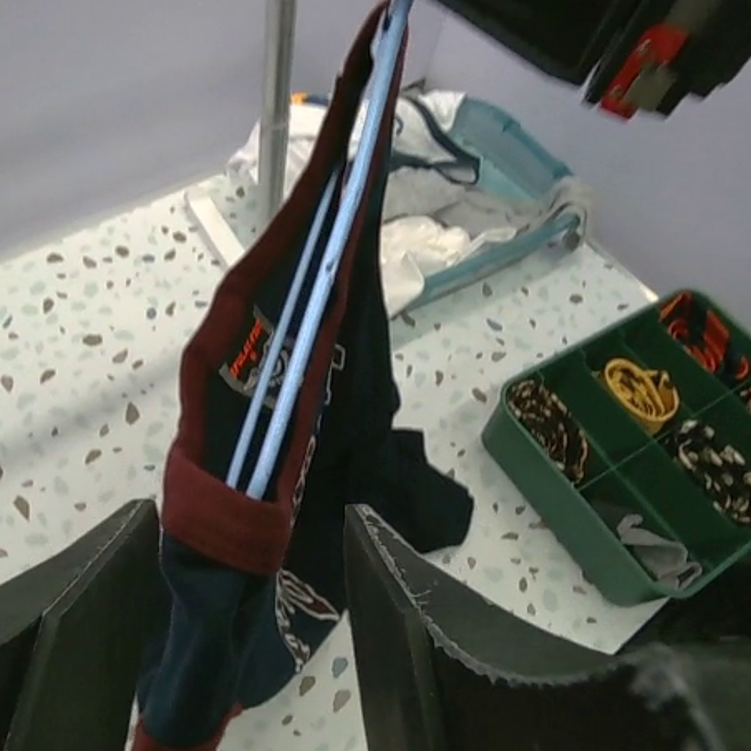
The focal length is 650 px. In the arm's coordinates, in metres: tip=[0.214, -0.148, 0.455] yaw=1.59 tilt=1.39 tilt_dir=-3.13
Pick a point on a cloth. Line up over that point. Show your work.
Cloth: pixel (254, 595)
Where the gripper would land: (228, 713)
Gap right in the image ≈ 0.002 m
Gap up in the image ≈ -0.014 m (measured parallel to the ground, though from here the point appears above the landing spot)
Image right, in the arm's axes = (cos(yaw), sin(yaw)) = (cos(1.59), sin(1.59)) = (-0.019, 1.000)
Image up, in the arm's axes = (-sin(yaw), cos(yaw)) = (-1.000, -0.019)
Move = gap right * image right + gap up * image up = 0.002 * (-0.019, 1.000) + (-0.014) * (-1.000, -0.019) = (0.014, 0.002) m
Target = tip + move = (0.214, -0.148) + (0.014, 0.002) = (0.228, -0.146) m
Distance to move = sqrt(0.014^2 + 0.002^2) = 0.014 m
Lined up before the move (within 0.02 m)? 0.014 < 0.02, so yes
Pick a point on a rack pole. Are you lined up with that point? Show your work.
Rack pole: pixel (272, 141)
Where the gripper would land: (228, 713)
Gap right in the image ≈ 0.016 m
Gap up in the image ≈ 0.398 m
Image right, in the arm's axes = (cos(yaw), sin(yaw)) = (cos(1.59), sin(1.59)) = (-0.019, 1.000)
Image up, in the arm's axes = (-sin(yaw), cos(yaw)) = (-1.000, -0.019)
Move = gap right * image right + gap up * image up = 0.016 * (-0.019, 1.000) + 0.398 * (-1.000, -0.019) = (-0.398, 0.008) m
Target = tip + move = (0.214, -0.148) + (-0.398, 0.008) = (-0.184, -0.140) m
Distance to move = sqrt((-0.398)^2 + 0.008^2) = 0.398 m
Lined up (within 0.02 m)? 0.398 >= 0.02, so no
